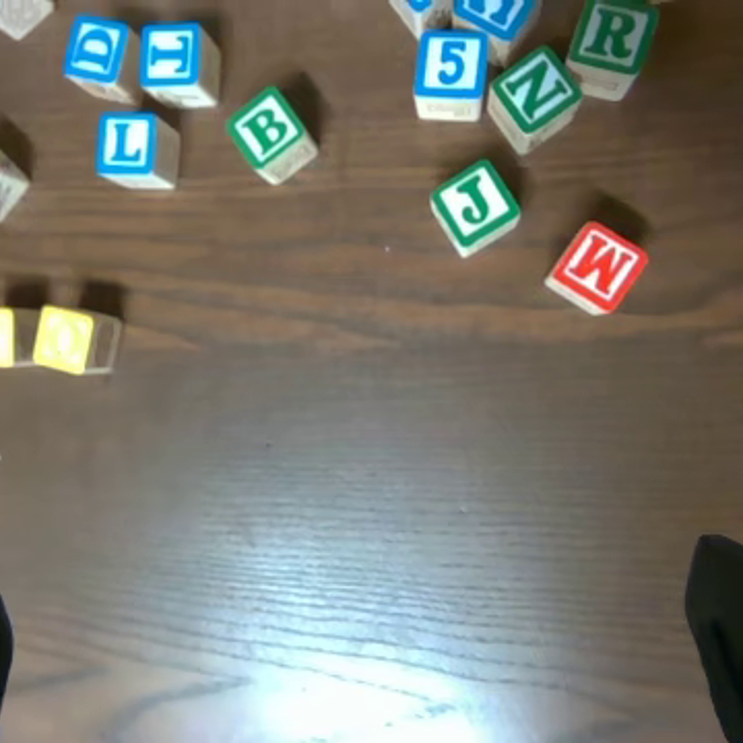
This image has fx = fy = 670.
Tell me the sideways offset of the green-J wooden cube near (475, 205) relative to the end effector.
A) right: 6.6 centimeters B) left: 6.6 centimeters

A

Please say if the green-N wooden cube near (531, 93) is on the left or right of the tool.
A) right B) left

A

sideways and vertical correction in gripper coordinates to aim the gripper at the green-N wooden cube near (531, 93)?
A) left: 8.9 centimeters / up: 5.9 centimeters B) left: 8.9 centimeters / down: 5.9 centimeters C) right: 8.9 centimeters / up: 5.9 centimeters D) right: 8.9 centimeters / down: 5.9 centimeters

C

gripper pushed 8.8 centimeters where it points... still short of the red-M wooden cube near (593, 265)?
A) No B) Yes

B

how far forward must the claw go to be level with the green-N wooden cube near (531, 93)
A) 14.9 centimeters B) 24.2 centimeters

B

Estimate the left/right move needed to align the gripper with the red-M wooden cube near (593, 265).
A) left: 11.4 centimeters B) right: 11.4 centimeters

B

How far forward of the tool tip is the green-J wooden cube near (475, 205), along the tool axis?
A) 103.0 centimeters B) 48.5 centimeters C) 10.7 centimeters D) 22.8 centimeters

D

